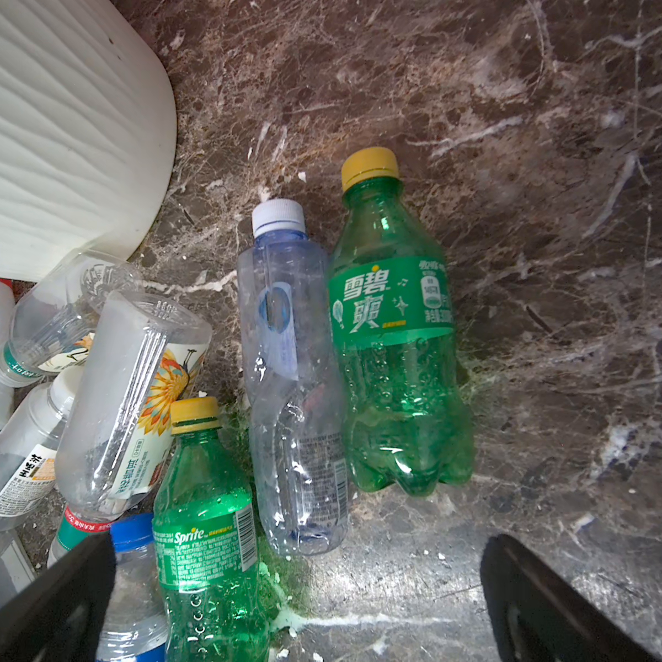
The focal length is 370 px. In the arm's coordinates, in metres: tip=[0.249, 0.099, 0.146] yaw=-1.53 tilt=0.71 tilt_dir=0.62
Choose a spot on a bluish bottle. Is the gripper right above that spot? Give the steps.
Bluish bottle: at (287, 373)
Where the gripper would land: (376, 479)
Offset right in the picture ≈ -0.047 m
Offset up in the picture ≈ 0.046 m
Picture right, in the arm's axes = (cos(yaw), sin(yaw)) = (cos(-1.53), sin(-1.53)) = (0.041, -0.999)
Picture up, in the arm's axes = (-sin(yaw), cos(yaw)) = (0.999, 0.041)
Move = offset right × picture right + offset up × picture up = -0.047 × (0.041, -0.999) + 0.046 × (0.999, 0.041) = (0.044, 0.049) m
Goal = tip + move = (0.249, 0.099) + (0.044, 0.049) = (0.293, 0.148) m
Distance to move = √(0.044² + 0.049²) = 0.066 m
Lined up (within 0.02 m)? 0.066 ≥ 0.02, so no
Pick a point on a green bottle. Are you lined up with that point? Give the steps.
Green bottle: at (399, 343)
Where the gripper would land: (376, 479)
Offset right in the picture ≈ 0.012 m
Offset up in the picture ≈ 0.058 m
Picture right, in the arm's axes = (cos(yaw), sin(yaw)) = (cos(-1.53), sin(-1.53)) = (0.041, -0.999)
Picture up, in the arm's axes = (-sin(yaw), cos(yaw)) = (0.999, 0.041)
Move = offset right × picture right + offset up × picture up = 0.012 × (0.041, -0.999) + 0.058 × (0.999, 0.041) = (0.058, -0.010) m
Goal = tip + move = (0.249, 0.099) + (0.058, -0.010) = (0.307, 0.089) m
Distance to move = √(0.058² + (-0.010)²) = 0.059 m
Lined up (within 0.02 m)? 0.059 ≥ 0.02, so no
